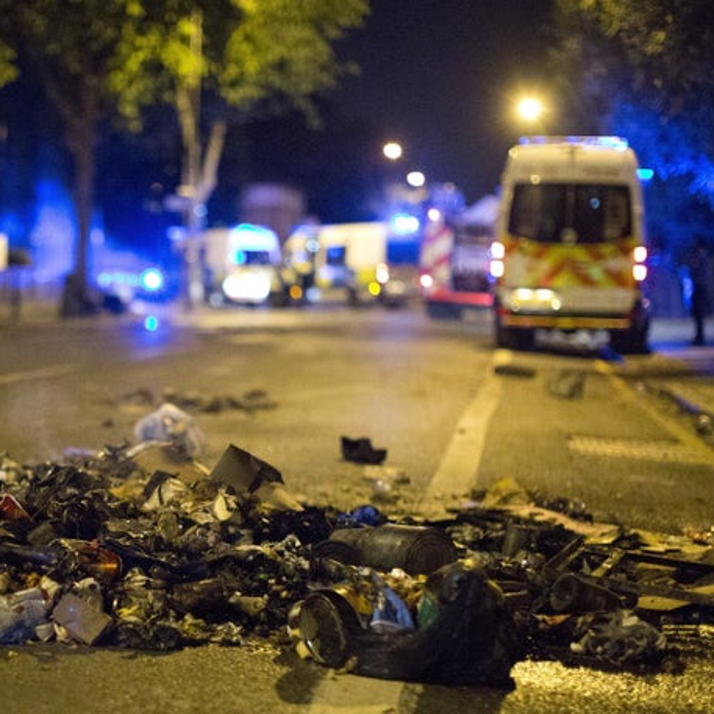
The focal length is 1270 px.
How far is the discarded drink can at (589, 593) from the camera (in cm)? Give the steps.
Endpoints: (546, 596), (622, 598)
Actual span ≈ 33.7 cm
Apparent span = √((622 - 546)² + (598 - 596)²) = 76 px
Distance from the camera = focal length × actual span / apparent span = 1270 × 33.7 / 76 = 563.1 cm
